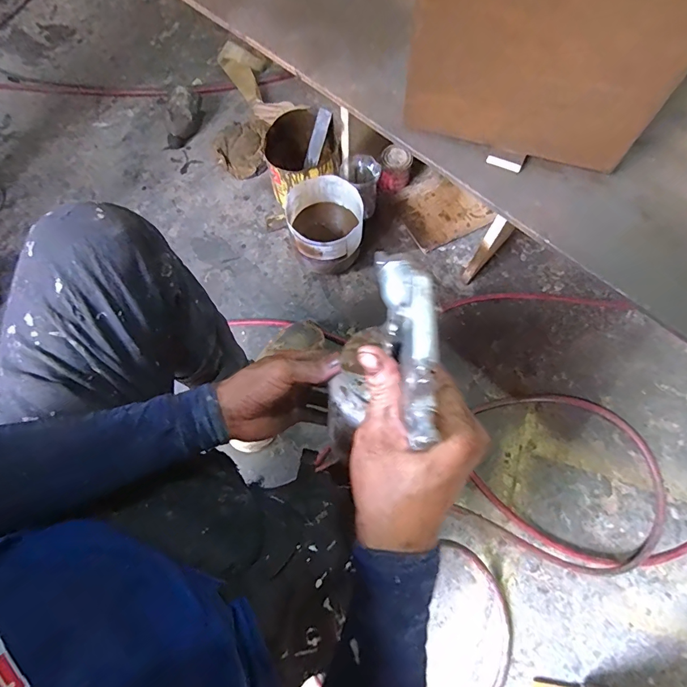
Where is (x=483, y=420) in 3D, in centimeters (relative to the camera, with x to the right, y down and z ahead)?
(27.6, 15.2, 79.9)

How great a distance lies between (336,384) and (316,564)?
25.3cm

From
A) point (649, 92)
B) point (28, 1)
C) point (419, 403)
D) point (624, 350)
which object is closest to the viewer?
point (419, 403)

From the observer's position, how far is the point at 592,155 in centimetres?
45.1

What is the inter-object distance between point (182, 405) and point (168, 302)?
0.422 ft

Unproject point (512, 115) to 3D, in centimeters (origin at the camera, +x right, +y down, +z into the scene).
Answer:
(18.3, -24.7, 43.9)

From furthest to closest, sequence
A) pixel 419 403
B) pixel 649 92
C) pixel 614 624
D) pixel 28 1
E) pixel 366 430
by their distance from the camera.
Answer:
pixel 28 1 > pixel 614 624 > pixel 649 92 > pixel 366 430 > pixel 419 403

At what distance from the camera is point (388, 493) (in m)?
0.24

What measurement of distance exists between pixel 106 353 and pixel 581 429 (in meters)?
0.82

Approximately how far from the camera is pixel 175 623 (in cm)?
33.7

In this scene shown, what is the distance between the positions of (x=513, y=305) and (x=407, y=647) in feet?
2.43

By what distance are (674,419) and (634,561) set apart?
292 millimetres

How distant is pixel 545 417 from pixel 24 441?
2.686ft

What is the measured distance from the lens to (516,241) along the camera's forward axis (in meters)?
0.94

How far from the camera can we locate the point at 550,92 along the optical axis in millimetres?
408

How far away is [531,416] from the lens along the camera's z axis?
81.0 cm

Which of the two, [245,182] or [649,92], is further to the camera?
[245,182]

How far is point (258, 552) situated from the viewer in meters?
0.45

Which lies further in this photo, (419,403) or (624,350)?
(624,350)

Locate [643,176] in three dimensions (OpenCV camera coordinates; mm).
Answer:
(358, -199, 483)

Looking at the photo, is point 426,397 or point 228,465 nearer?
point 426,397

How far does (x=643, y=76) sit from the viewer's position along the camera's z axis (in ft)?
1.22

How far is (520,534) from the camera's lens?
73.3 centimetres
